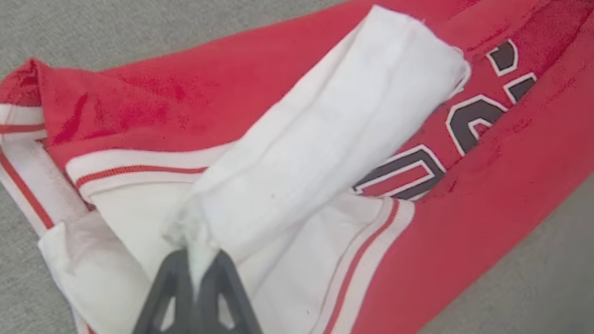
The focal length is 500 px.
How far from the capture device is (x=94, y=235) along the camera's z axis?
185 mm

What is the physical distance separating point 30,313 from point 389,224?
0.161 meters

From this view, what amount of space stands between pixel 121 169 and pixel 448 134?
0.180m

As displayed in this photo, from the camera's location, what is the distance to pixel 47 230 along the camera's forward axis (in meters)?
0.190

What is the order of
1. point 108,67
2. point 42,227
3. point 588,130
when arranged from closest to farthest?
point 42,227 → point 108,67 → point 588,130

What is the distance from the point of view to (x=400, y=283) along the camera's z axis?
23.3 centimetres

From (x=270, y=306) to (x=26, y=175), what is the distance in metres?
0.117

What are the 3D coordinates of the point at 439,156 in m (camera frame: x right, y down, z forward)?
(0.074, -0.005, 0.278)

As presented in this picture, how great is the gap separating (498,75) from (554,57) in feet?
0.172

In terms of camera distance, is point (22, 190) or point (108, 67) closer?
point (22, 190)

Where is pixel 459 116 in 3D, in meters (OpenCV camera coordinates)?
(0.088, -0.027, 0.295)

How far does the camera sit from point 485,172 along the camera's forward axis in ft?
0.914

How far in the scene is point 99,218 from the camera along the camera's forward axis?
0.623 ft

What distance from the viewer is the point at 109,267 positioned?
17.7cm

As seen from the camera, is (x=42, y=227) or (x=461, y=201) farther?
(x=461, y=201)

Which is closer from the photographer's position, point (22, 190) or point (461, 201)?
point (22, 190)

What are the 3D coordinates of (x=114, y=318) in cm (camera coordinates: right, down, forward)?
(-6.6, 5.5, 16.9)

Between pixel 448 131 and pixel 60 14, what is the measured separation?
0.214 m

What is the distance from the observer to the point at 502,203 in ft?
0.899

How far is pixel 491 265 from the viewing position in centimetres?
25.9

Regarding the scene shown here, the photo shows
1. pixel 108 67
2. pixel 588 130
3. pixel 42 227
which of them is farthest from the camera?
pixel 588 130

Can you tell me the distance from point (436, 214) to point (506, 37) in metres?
0.134

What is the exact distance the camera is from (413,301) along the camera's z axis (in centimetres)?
23.4
